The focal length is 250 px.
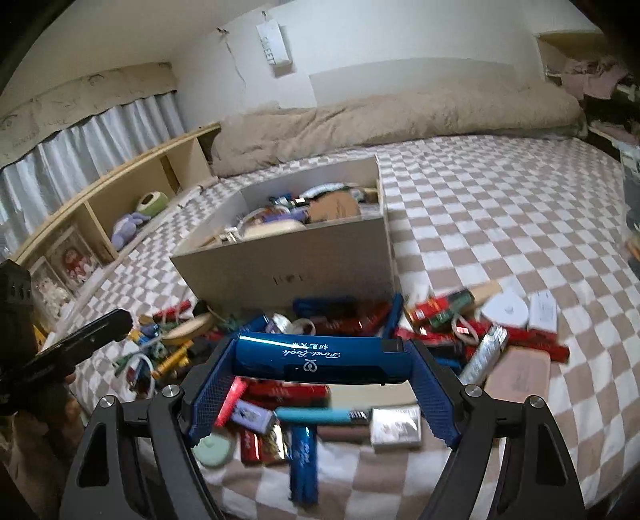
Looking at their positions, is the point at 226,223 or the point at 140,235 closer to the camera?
the point at 226,223

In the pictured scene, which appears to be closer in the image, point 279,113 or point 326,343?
point 326,343

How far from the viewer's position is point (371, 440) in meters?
0.154

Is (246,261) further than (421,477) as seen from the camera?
Yes

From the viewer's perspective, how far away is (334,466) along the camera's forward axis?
0.156 m

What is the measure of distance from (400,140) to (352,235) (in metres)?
0.855

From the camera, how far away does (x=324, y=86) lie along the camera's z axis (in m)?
1.026

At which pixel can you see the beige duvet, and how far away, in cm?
(400, 116), 82.3 cm

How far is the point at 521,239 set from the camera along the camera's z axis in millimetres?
290

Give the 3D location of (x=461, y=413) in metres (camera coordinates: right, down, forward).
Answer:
(0.045, 0.045, 0.061)

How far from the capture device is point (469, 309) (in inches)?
9.17

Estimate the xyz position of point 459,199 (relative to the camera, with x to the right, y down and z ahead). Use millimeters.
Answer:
(277, -154, 431)

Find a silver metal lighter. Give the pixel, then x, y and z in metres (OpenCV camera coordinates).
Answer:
(396, 426), at (0.056, 0.116, 0.157)

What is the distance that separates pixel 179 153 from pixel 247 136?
1.381ft

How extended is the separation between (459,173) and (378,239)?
46.8cm

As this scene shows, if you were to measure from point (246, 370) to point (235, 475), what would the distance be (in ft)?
0.526

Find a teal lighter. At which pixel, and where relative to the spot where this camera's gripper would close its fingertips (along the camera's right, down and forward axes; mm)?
(316, 416), offset (-6, 80, 50)

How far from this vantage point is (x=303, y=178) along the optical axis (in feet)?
1.550

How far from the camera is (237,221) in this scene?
489mm

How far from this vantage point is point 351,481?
142 millimetres
